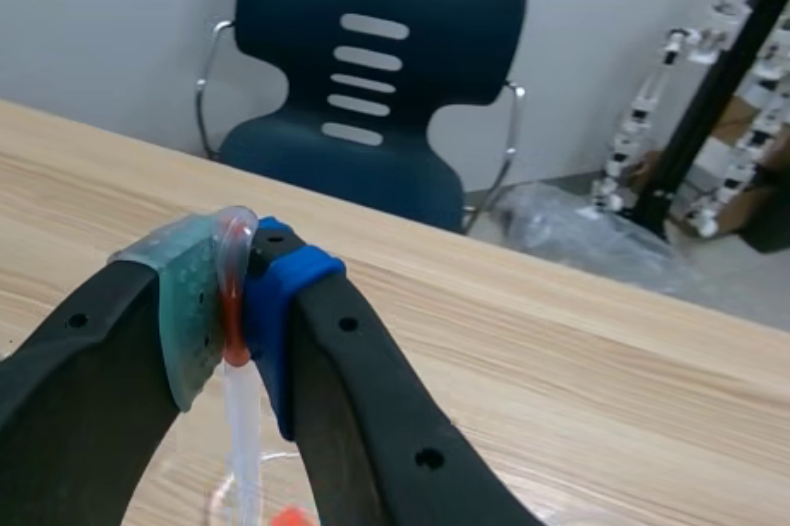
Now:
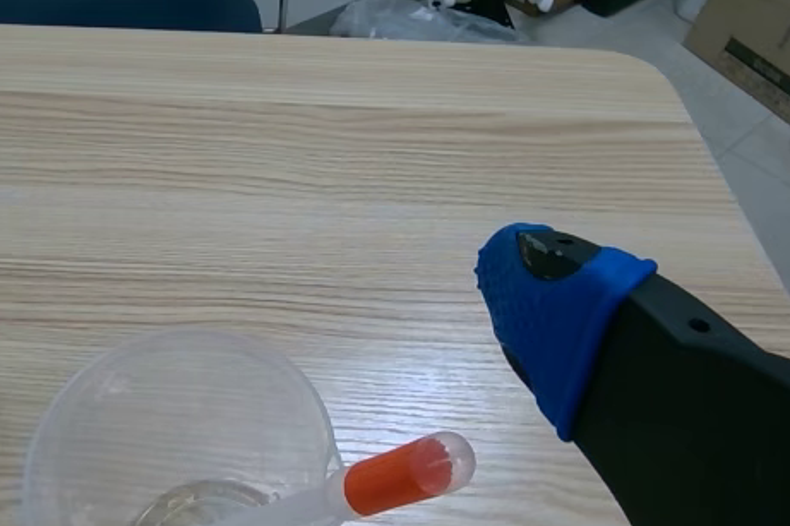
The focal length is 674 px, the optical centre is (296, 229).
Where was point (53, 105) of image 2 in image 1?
[392, 280]
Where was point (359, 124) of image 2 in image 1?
[623, 357]
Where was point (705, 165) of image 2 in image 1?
out of view
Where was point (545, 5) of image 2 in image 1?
[706, 232]
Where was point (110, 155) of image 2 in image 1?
[438, 332]
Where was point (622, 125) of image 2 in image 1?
out of view
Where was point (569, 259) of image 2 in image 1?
on the gripper
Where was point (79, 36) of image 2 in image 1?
[406, 226]
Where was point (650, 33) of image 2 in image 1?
out of view
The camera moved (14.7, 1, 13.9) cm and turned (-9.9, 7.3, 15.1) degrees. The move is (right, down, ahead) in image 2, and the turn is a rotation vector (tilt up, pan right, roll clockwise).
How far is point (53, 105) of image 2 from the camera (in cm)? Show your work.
Same point in image 1: (392, 280)
Lens distortion: small
With the camera's turn undone = (392, 280) rotated by (9.9, -7.3, -15.1) degrees = (301, 149)
Parallax in x = 301 − 53 = 248 px
Pixels from centre = 301 − 296 = 5 px
Depth = (focal length × move right − pixels from centre × move ahead) / parallax = (674 × 14.7 − 5 × 13.9) / 248 = (9907.8 − 69.5) / 248 = 9838.3 / 248 = 39.7 cm
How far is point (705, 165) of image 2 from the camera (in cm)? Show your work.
Same point in image 1: out of view, so can't triangulate
Depth ≈ 36.4 cm
